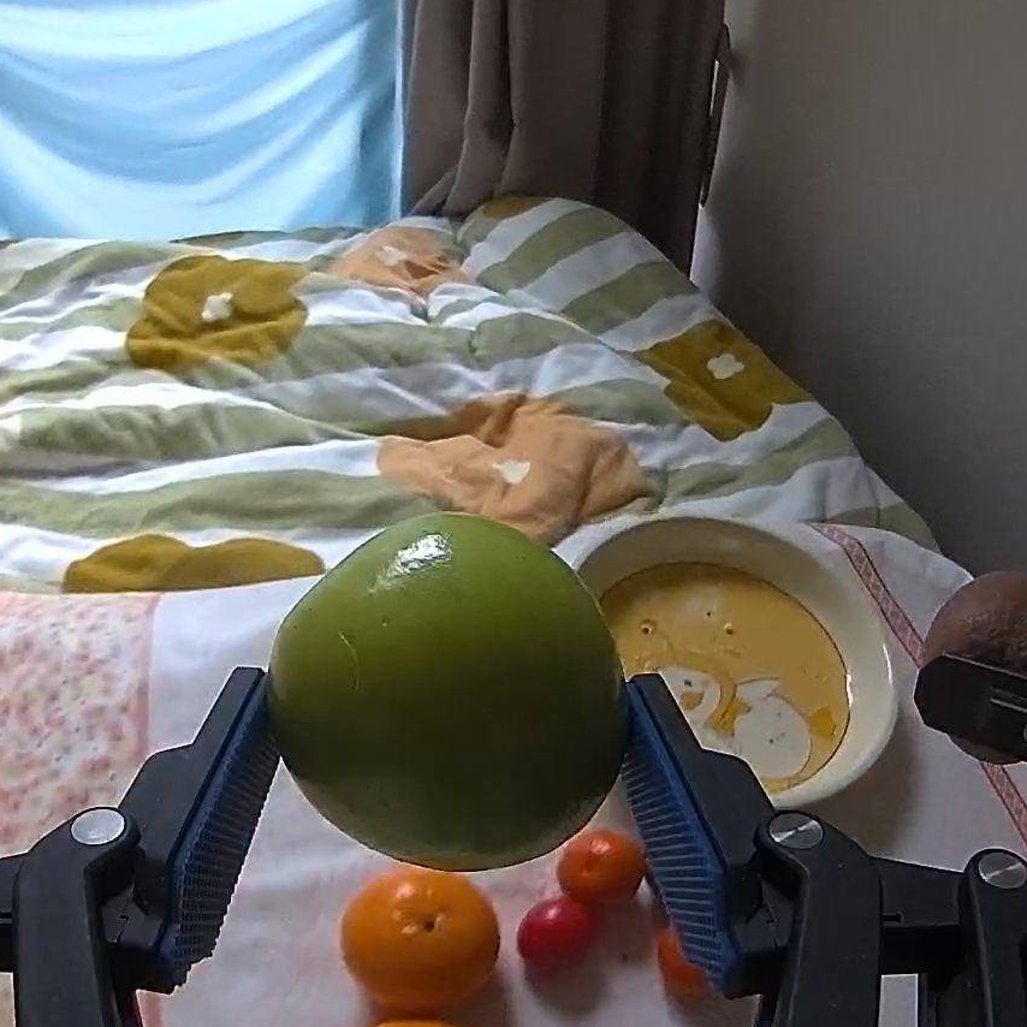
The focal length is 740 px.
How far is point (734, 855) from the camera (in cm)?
7.0
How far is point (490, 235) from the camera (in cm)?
121.1
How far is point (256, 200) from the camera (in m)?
1.397
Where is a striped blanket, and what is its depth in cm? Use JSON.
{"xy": [42, 415], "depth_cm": 78.1}
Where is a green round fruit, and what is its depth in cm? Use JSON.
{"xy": [443, 682], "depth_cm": 9.1}
